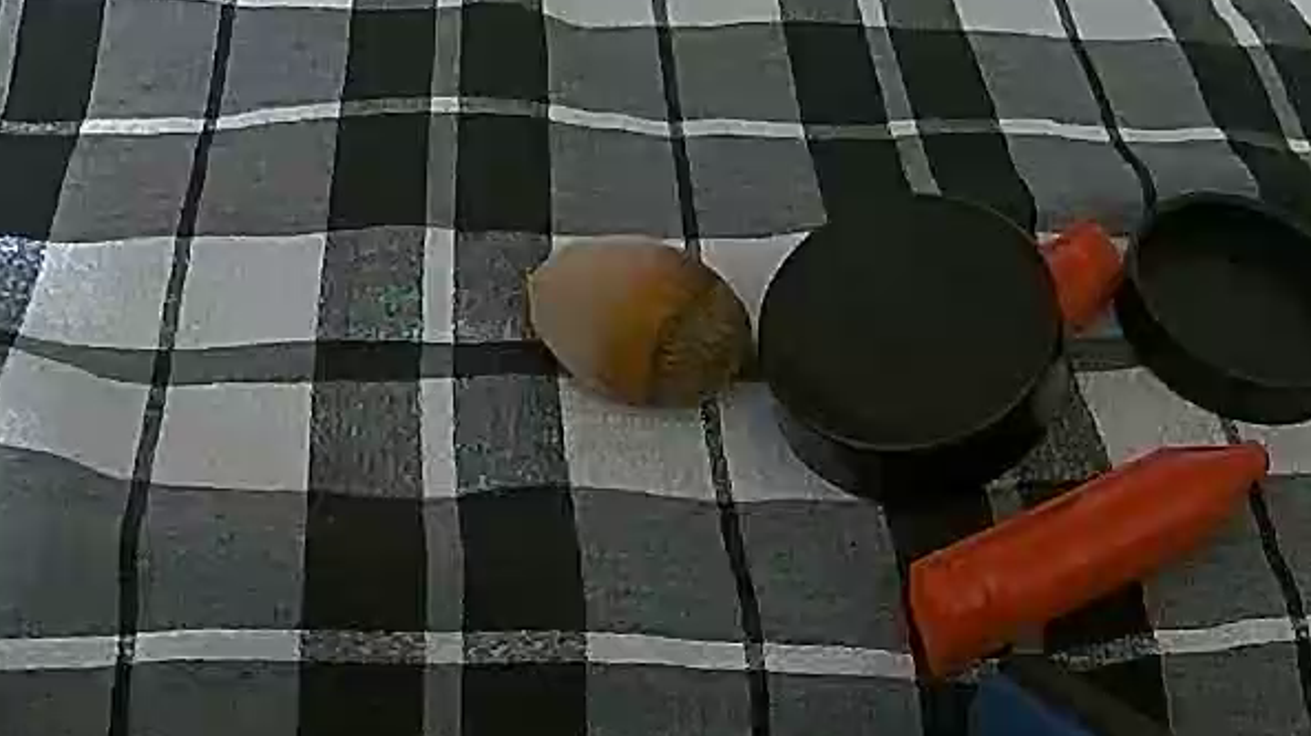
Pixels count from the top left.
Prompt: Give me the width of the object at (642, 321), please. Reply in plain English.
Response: To fit around the object at (642, 321), the fingers should spread 2.4 cm.

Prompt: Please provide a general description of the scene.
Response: Several objects rest on a black, grey and white checked cloth. They include a rounded tan and brown item, two round black items and two orange-red pieces. Part of a blue object is visible at the bottom edge.

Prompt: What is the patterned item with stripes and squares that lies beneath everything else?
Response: A checked cloth.

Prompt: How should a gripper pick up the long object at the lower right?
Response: Grasp it gently across its middle.

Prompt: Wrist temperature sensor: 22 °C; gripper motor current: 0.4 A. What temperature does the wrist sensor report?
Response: 22 °C.

